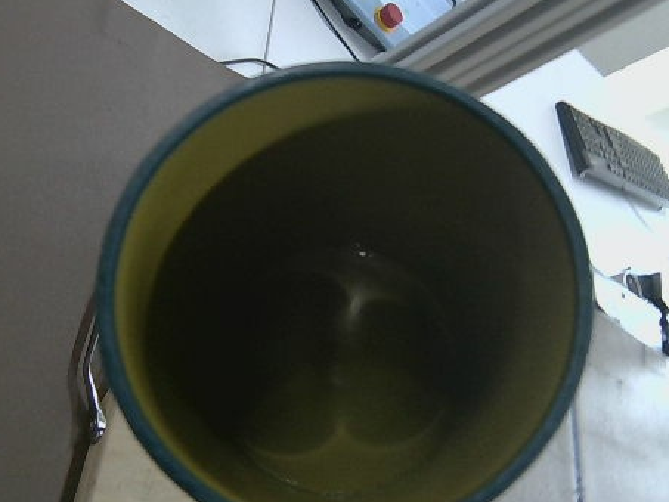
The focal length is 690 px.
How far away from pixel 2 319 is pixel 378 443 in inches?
10.60

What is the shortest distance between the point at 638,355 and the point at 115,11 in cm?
79.7

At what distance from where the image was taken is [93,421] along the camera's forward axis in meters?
0.365

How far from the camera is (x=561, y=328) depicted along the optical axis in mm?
111

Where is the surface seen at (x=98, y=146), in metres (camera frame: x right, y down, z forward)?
(-0.148, -0.065, 0.424)

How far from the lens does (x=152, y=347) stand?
0.397 feet

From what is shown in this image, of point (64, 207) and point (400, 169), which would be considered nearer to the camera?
point (400, 169)

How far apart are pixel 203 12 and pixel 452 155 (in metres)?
0.620

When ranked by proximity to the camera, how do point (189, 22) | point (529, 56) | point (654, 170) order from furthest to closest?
point (654, 170) > point (189, 22) > point (529, 56)

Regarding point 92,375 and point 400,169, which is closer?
point 400,169

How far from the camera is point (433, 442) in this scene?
0.150 meters

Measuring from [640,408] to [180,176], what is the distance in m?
0.912

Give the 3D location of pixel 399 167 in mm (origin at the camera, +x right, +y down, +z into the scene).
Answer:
(12, -16, 131)

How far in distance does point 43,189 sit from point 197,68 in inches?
6.47

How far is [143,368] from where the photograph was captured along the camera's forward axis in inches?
4.11

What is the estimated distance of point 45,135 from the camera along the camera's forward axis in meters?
0.400

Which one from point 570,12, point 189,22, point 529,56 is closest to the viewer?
point 570,12

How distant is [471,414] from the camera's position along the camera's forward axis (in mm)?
138

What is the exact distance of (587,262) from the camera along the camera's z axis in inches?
4.14

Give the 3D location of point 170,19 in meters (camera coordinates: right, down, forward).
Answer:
(-0.156, -0.220, 0.643)

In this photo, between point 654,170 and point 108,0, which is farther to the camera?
point 654,170

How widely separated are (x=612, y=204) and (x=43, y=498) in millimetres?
1202

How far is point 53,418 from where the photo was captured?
35.8cm
